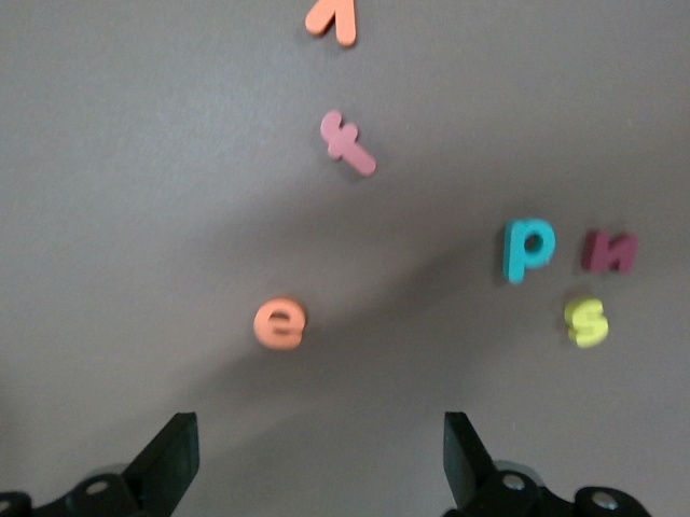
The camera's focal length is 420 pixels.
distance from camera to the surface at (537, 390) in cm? 23.8
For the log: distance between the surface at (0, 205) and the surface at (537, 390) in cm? 28.9
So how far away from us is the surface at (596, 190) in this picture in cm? 21.4
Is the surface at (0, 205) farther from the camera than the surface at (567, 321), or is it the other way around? surface at (567, 321)
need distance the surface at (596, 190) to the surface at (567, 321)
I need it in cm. 7.2
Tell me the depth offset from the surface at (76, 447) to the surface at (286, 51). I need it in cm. -3.4
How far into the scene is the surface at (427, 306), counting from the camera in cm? 22.0
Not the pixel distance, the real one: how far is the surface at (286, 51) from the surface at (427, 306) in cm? 14.1
